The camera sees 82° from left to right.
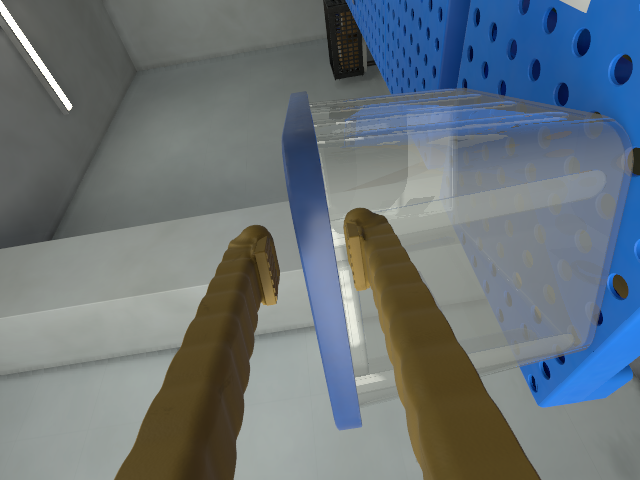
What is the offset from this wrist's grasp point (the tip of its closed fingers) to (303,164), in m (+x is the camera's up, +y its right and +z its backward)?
(0.055, -0.005, -0.003)

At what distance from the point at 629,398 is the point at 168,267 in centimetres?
174.2

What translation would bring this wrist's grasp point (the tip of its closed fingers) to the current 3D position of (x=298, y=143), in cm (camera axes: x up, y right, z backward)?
(7.1, -0.9, -1.3)

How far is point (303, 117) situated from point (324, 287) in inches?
5.80

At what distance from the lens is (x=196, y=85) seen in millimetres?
3418

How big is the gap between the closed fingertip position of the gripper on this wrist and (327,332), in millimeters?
81

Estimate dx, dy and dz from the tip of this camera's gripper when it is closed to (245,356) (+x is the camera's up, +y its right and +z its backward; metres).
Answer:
(-0.038, -0.023, 0.094)

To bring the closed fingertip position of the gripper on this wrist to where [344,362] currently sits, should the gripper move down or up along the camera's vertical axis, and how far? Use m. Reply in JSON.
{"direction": "down", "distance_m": 0.092}

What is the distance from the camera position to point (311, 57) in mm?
3501

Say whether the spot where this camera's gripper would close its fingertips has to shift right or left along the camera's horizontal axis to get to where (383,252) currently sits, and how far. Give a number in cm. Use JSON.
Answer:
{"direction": "right", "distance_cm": 3.5}

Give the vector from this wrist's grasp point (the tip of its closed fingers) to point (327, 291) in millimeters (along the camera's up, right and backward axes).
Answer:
(-30, 11, -31)

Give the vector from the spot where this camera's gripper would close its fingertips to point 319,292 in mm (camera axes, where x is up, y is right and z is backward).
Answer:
(-31, 5, -31)

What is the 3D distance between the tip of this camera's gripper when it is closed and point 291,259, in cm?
114.6

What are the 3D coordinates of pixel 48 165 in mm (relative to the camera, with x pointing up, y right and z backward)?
(470, -1714, -2337)

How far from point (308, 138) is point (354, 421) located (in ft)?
0.81

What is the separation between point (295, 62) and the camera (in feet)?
11.40

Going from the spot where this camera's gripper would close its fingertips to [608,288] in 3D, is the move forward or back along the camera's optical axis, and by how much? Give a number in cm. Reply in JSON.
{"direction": "forward", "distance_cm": 8.2}

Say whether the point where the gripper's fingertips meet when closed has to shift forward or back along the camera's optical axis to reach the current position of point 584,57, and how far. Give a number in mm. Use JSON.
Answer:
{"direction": "forward", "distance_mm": 66}

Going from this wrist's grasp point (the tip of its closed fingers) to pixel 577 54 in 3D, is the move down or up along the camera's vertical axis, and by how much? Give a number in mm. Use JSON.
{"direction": "up", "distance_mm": 161}

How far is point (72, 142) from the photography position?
2.61 m
